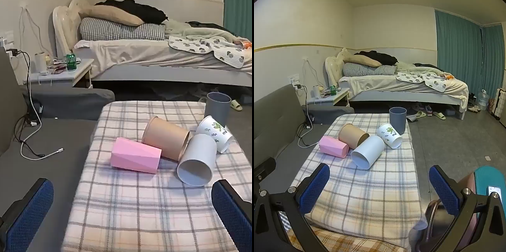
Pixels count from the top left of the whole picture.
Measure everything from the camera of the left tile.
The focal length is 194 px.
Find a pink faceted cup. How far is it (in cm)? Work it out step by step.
Pixel: (136, 155)
Endpoints: (111, 150), (159, 161)
Size in pixels = √((159 − 111)² + (161 − 150)²) = 49 px
True size ≈ 9.8 cm
Distance = focal length × true size ÷ size in pixels = 194 × 9.8 ÷ 49 = 38.8 cm
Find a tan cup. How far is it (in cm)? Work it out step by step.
Pixel: (165, 138)
Endpoints: (145, 129), (184, 147)
Size in pixels = √((184 − 145)² + (147 − 129)²) = 43 px
True size ≈ 9.2 cm
Distance = focal length × true size ÷ size in pixels = 194 × 9.2 ÷ 43 = 41.5 cm
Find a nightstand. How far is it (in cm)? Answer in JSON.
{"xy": [66, 76], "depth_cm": 115.6}
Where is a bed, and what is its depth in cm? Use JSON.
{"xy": [170, 58], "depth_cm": 156.1}
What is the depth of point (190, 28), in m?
1.909
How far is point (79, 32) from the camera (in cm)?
170.4
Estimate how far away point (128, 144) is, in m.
0.391
